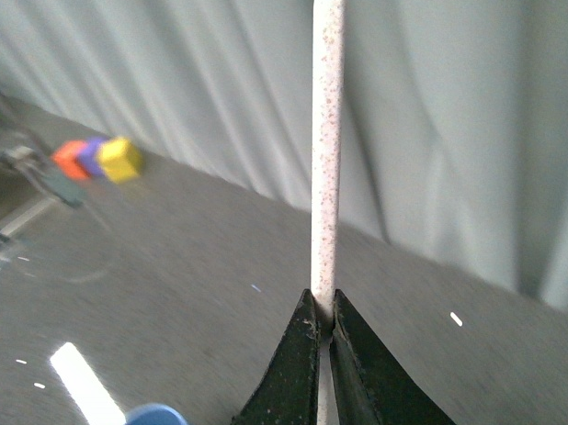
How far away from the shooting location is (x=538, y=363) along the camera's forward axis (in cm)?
32.5

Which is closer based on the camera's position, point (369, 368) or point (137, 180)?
point (369, 368)

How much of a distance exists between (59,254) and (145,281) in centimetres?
22.1

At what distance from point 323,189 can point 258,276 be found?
1.383 feet

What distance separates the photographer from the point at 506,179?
291 millimetres

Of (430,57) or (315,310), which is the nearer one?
(315,310)

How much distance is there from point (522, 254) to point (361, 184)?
0.578 ft

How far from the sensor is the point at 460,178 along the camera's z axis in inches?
12.38

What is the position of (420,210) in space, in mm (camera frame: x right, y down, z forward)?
(153, -2, 411)

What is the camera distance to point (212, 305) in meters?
0.48

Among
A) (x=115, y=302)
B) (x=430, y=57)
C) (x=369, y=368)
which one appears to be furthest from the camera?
(x=115, y=302)

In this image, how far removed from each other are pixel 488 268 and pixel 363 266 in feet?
0.45

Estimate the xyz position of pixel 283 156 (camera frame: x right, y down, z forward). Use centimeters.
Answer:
(-0.1, -7.6, 50.1)

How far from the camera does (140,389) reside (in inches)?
16.40

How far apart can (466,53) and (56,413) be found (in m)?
0.55

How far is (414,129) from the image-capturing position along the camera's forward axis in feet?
1.12

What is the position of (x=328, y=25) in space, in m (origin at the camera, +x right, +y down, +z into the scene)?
(0.009, -0.038, 0.074)

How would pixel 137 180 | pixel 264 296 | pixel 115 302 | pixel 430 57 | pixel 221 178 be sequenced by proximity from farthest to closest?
1. pixel 137 180
2. pixel 221 178
3. pixel 115 302
4. pixel 264 296
5. pixel 430 57

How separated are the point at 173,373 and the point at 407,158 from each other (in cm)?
35.5

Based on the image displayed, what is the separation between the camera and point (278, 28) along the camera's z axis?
0.32 metres

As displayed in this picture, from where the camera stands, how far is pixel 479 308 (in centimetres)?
37.6

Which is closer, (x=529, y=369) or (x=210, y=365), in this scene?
(x=529, y=369)

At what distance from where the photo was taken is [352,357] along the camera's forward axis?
0.238 feet
